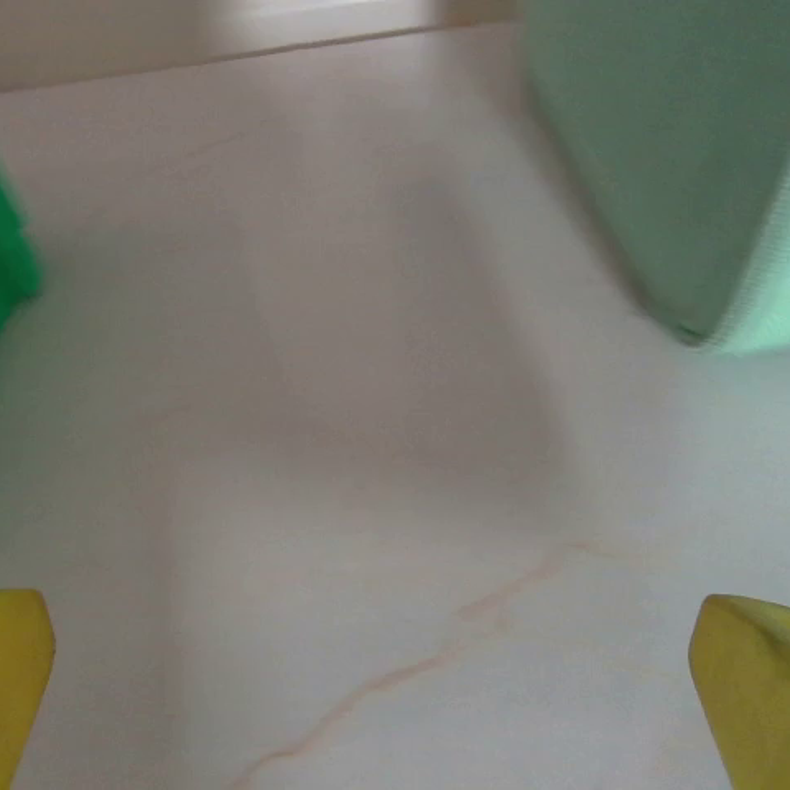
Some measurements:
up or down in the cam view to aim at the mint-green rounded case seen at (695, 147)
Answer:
up
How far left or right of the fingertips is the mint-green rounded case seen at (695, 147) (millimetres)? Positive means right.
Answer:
85
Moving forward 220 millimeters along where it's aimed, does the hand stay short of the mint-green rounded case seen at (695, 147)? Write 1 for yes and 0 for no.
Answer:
0
